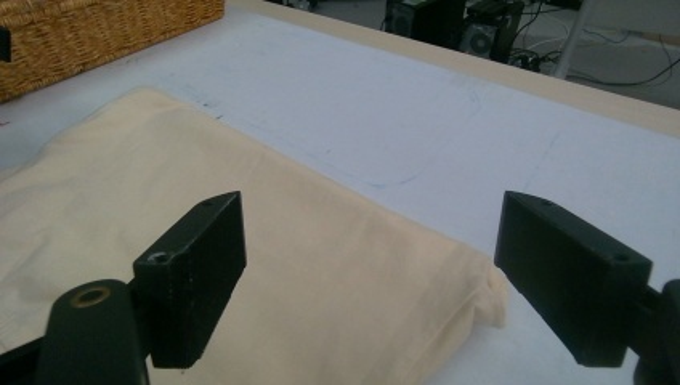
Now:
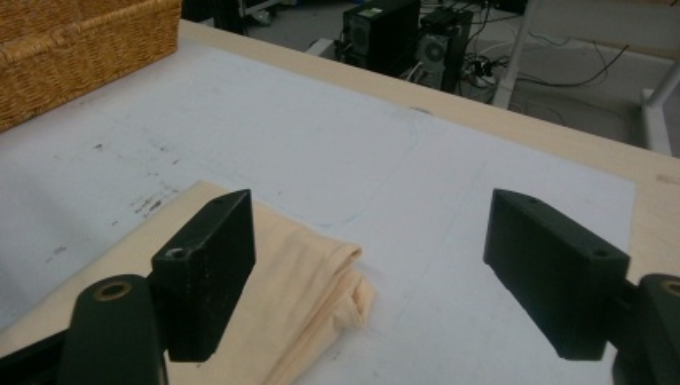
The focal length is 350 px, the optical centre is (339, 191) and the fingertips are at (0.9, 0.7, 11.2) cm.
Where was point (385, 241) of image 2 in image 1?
[446, 205]
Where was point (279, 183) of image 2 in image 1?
[328, 141]
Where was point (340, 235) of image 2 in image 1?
[395, 198]
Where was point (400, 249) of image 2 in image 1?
[463, 214]
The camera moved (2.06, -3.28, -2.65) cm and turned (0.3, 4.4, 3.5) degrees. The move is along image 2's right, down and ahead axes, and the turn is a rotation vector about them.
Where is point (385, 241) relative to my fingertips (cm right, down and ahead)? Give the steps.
Same point in image 1: (446, 205)
Lens distortion: small
Corrected for the turn = (446, 205) rotated by (-0.3, -4.4, -3.5) degrees = (418, 201)
Parallax in y = 201 - 241 = -40 px
Pixels from centre = 201 - 191 = 10 px
Depth = (focal length · move down - pixels from centre · move ahead) / parallax = (350 · (-3.28) - 10 · (-2.65)) / (-40) = (-1148 - (-26.5)) / (-40) = -1121.5 / (-40) = 28.0 cm
Right of the camera = (x - centre x) · depth / focal length = (385 - 339) · 28.0 / 350 = 3.7 cm
Down from the camera = (y - centre y) · depth / focal length = (241 - 191) · 28.0 / 350 = 4.0 cm
Offset = (right, down, depth) - fingertips = (3.7, 4.0, 28.0) - (0.9, 0.7, 11.2) = (2.8, 3.3, 16.8) cm
Between the fingers? no
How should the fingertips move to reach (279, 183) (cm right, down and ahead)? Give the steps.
Same point in image 1: (328, 141)
Lens distortion: small
Corrected for the turn = (328, 141) rotated by (-0.3, -4.4, -3.5) degrees = (298, 144)
Parallax in y = 144 - 183 = -39 px
Pixels from centre = 144 - 191 = -47 px
Depth = (focal length · move down - pixels from centre · move ahead) / parallax = (350 · (-3.28) - (-47) · (-2.65)) / (-39) = (-1148 - 124.55) / (-39) = -1272.55 / (-39) = 32.6 cm
Right of the camera = (x - centre x) · depth / focal length = (279 - 339) · 32.6 / 350 = -5.6 cm
Down from the camera = (y - centre y) · depth / focal length = (183 - 191) · 32.6 / 350 = -0.7 cm
Offset = (right, down, depth) - fingertips = (-5.6, -0.7, 32.6) - (0.9, 0.7, 11.2) = (-6.5, -1.4, 21.4) cm
Between the fingers? no
